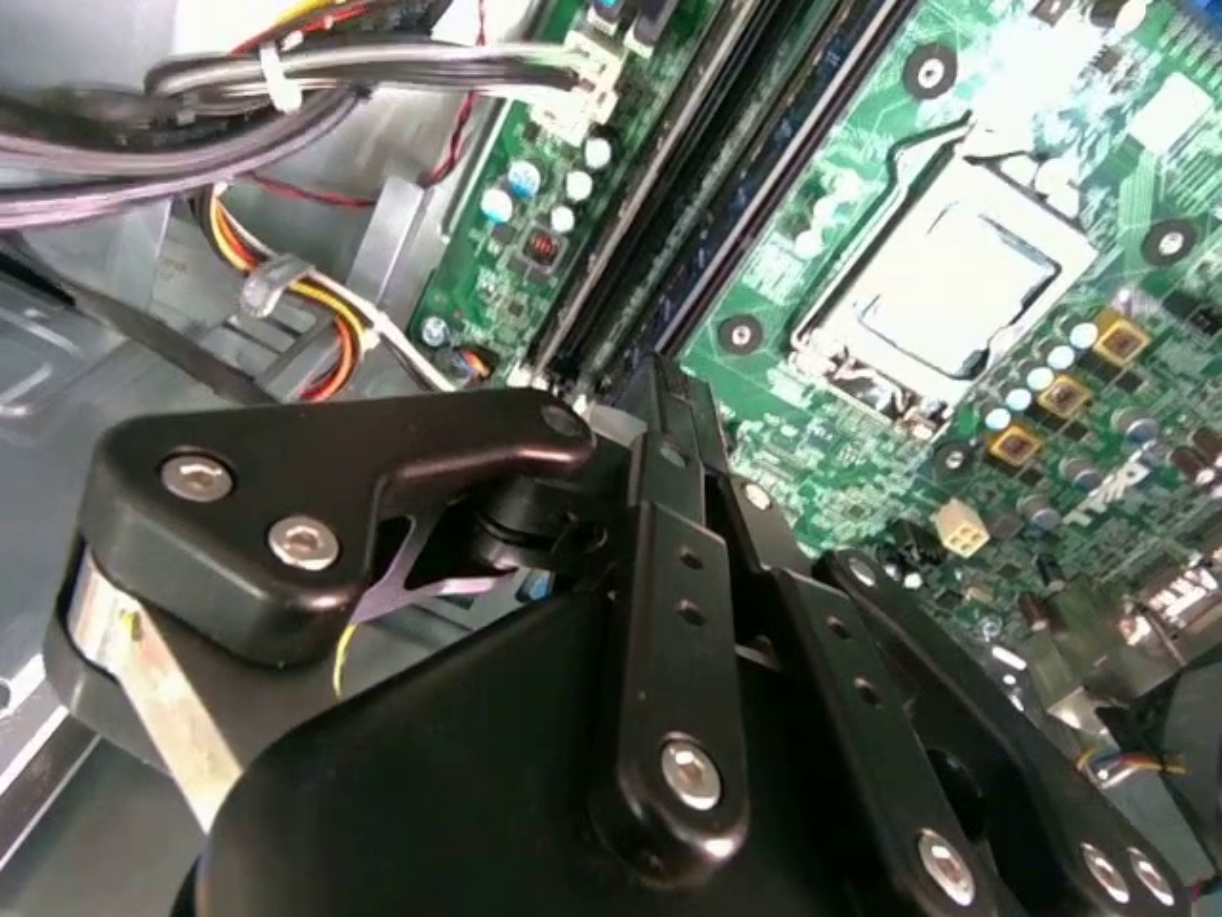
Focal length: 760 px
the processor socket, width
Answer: Approx. 5.0 cm.
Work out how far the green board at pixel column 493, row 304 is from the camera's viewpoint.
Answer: Approx. 20.8 cm.
